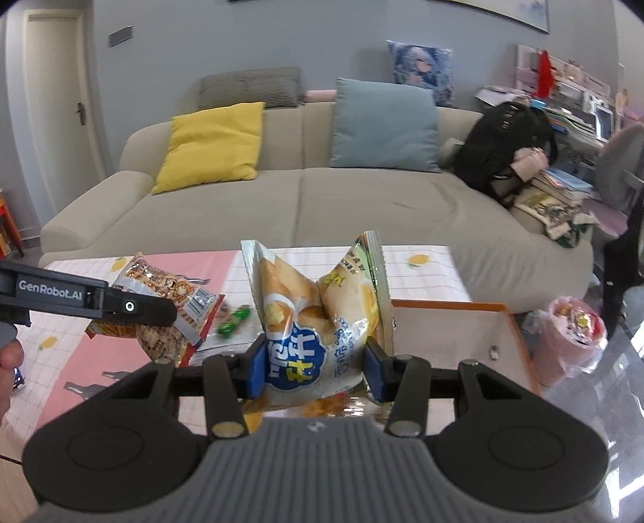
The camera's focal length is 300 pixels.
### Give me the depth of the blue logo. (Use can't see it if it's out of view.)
11.5 cm or so.

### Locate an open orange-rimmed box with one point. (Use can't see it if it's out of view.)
column 455, row 334

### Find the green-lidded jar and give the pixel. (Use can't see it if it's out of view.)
can't see it

